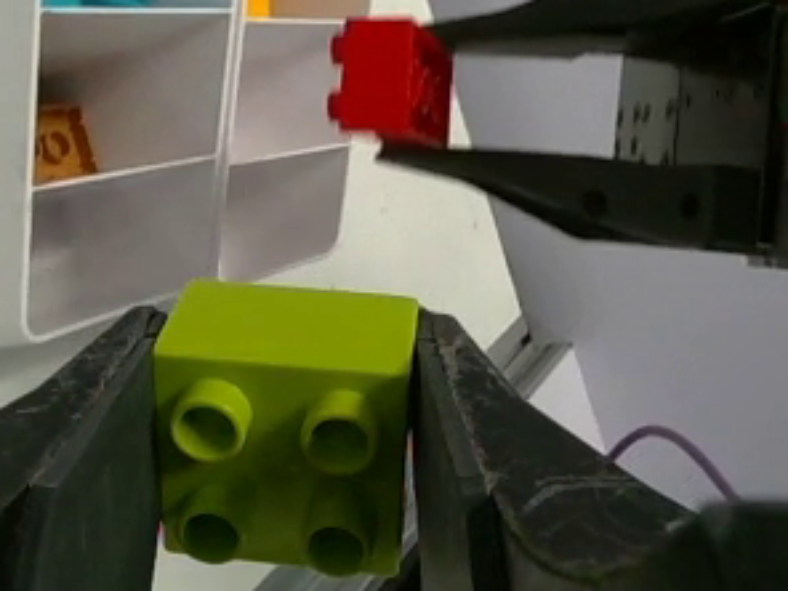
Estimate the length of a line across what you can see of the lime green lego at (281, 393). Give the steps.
Physical span ≈ 3.5 cm
Edge pixels: (270, 561), (289, 288)
Span in the image = √((289 − 270)² + (561 − 288)²) = 274 px
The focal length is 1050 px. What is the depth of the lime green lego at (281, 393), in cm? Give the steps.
Depth = focal length × physical span ÷ span in the image = 1050 × 3.5 ÷ 274 = 13.4 cm
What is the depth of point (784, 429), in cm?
80.3
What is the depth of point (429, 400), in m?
0.110
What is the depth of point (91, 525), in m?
0.094
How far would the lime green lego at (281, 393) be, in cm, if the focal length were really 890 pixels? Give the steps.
Depth = focal length × physical span ÷ span in the image = 890 × 3.5 ÷ 274 = 11.4 cm
